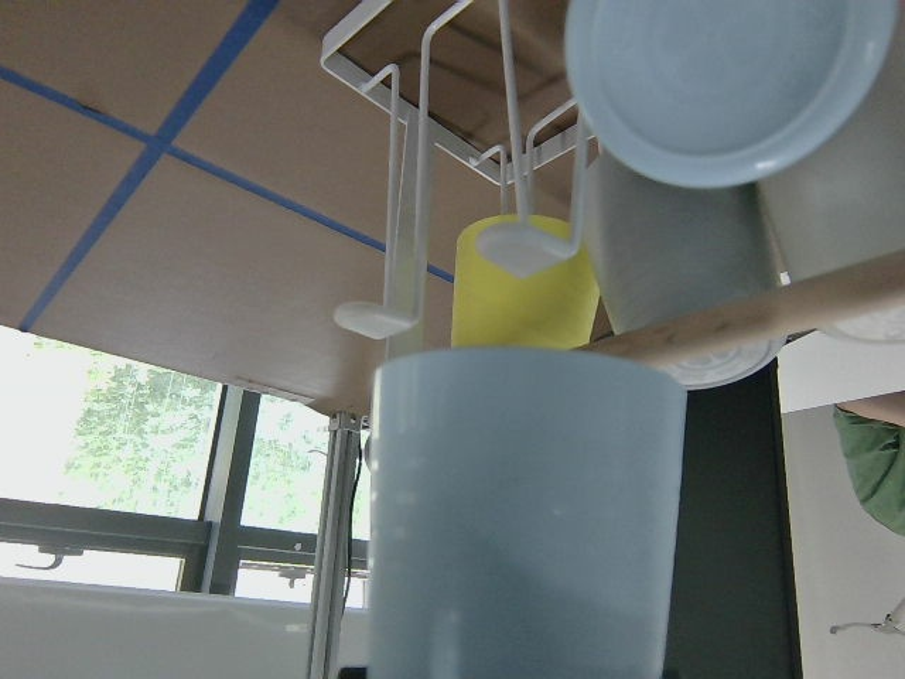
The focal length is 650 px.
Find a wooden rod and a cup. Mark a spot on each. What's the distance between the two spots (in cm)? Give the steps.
Wooden rod: pixel (868, 286), depth ≈ 16.0 cm
Cup: pixel (526, 480), depth ≈ 10.2 cm
Gap across the image ≈ 9.7 cm
Depth gap = 16.0 - 10.2 = 5.8 cm
Total distance = sqrt(gap across the image^2 + depth gap^2) = sqrt(9.7^2 + 5.8^2) = 11.3 cm
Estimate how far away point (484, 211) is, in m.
0.433
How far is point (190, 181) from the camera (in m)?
0.416
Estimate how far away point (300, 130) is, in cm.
36.7
